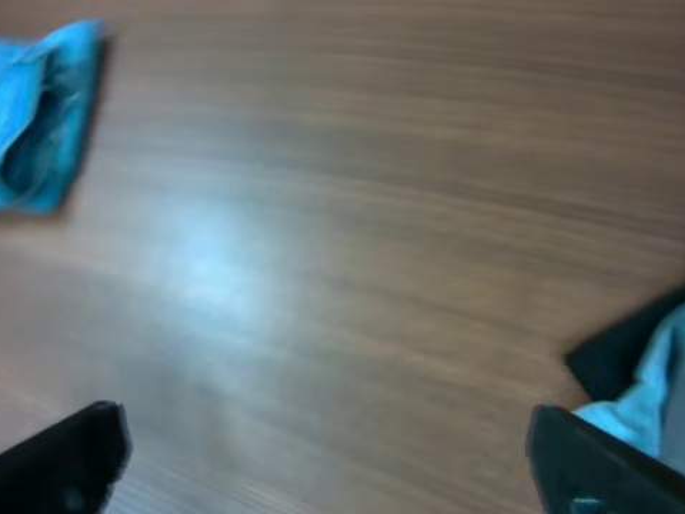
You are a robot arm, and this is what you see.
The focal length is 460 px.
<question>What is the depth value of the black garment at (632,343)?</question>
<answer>around 32.0 cm</answer>
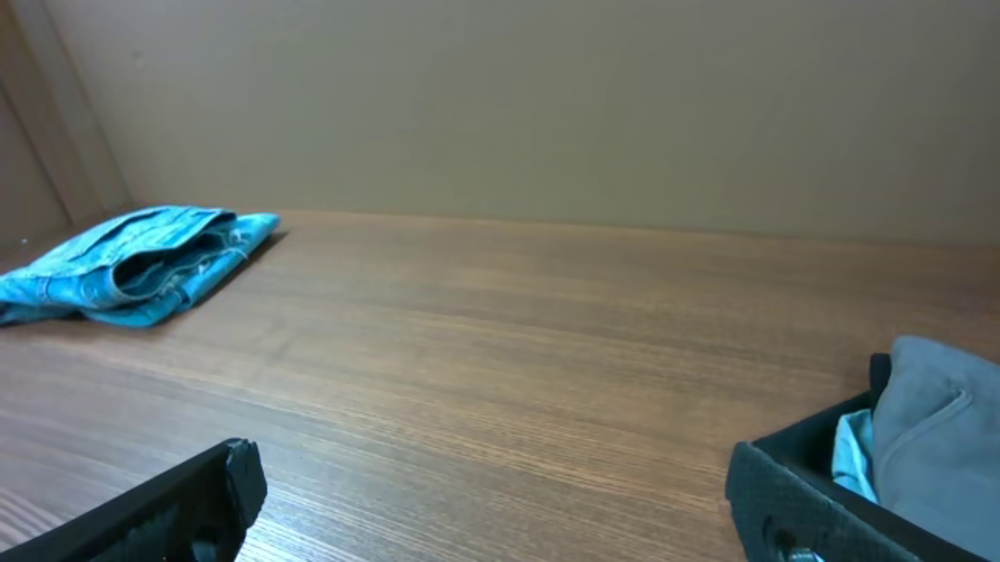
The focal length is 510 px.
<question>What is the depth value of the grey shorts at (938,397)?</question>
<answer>around 27.9 cm</answer>
